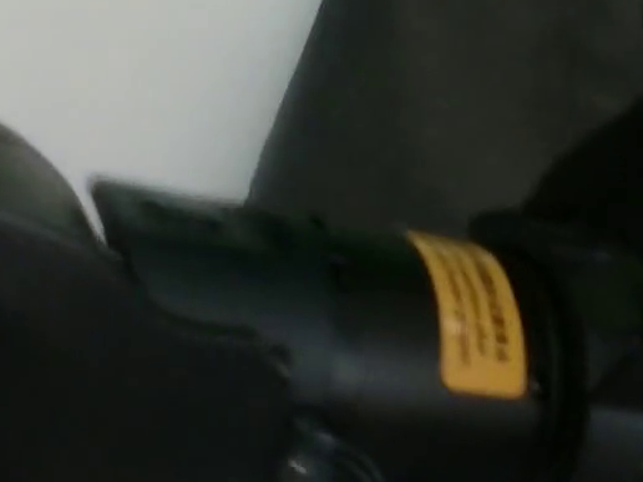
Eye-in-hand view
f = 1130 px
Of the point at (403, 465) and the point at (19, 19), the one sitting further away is the point at (19, 19).
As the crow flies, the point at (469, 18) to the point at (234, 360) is 10.0 in.
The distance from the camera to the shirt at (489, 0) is 16.1 in.
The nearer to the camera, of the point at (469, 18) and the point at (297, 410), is the point at (297, 410).
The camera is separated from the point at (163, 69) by 18.1 in.
